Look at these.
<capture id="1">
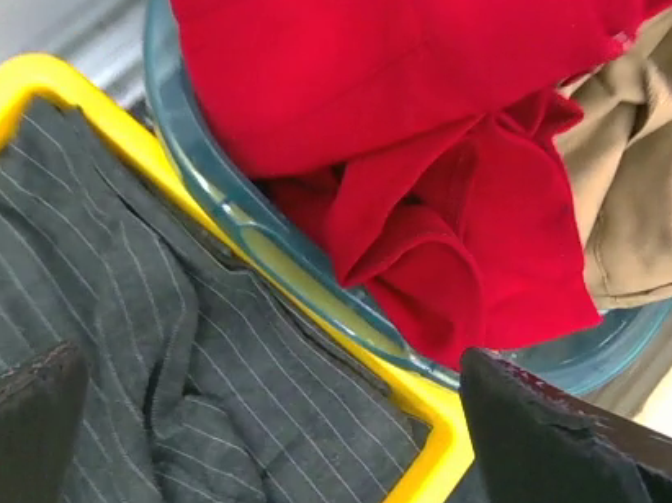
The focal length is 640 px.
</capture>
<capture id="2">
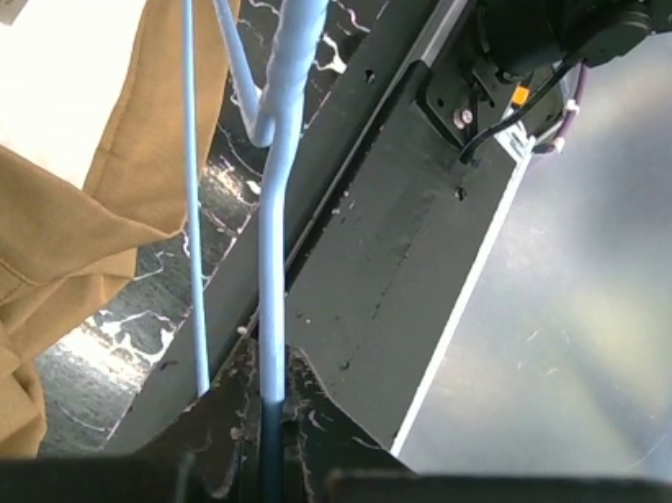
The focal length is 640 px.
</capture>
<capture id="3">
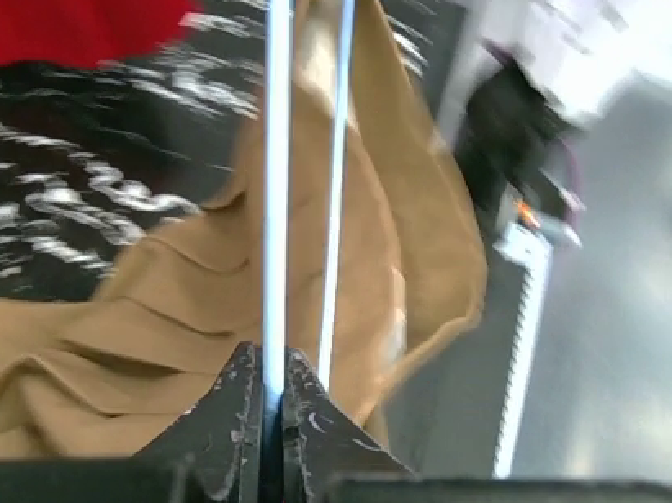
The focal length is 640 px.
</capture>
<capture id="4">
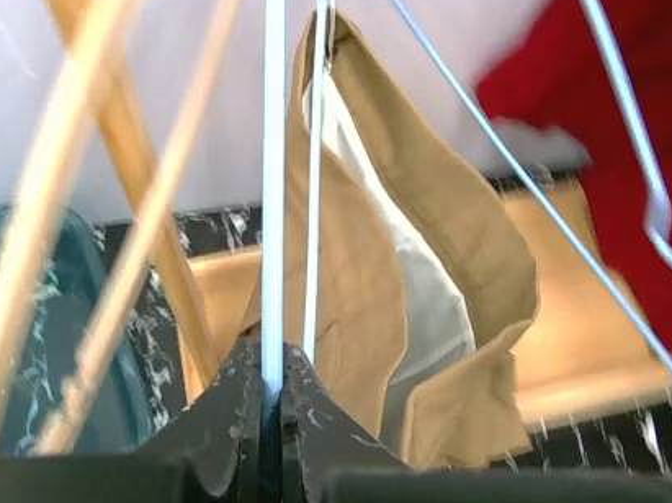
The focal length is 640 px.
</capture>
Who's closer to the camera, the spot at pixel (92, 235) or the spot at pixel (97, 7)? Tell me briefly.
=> I'd say the spot at pixel (97, 7).
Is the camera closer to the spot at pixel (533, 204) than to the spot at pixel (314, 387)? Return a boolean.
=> false
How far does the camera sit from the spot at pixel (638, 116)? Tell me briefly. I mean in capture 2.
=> I'd estimate 25.3 in.
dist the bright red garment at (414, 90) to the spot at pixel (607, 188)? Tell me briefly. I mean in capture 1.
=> Looks like 4.2 in.
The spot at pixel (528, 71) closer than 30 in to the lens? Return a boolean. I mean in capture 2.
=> true
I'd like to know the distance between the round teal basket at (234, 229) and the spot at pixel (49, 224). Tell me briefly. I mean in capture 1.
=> Approximately 3.1 in.
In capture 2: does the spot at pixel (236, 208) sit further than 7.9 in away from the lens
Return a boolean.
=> true
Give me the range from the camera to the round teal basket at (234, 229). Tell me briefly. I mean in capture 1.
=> It's about 9.2 in away.
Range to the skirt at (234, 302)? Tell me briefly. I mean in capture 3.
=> Maybe 19.4 in.
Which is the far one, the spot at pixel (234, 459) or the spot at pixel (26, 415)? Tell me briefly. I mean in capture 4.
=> The spot at pixel (26, 415) lies farther out.
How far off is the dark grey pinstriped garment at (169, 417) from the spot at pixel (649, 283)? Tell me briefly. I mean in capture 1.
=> Around 7.7 in.
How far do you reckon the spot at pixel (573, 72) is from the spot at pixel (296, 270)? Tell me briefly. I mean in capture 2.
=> Looks like 13.5 in.
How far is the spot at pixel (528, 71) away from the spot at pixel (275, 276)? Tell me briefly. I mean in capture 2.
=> Just about 17.0 in.
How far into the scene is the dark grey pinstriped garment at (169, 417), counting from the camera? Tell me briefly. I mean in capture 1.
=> Roughly 9.9 in.
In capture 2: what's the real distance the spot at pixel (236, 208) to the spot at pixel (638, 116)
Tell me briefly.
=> Somewhere around 18.2 in.
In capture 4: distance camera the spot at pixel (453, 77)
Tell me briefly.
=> 26.0 in, roughly.
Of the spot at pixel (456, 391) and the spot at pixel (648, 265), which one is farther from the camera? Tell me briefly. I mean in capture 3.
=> The spot at pixel (648, 265), it's more distant.
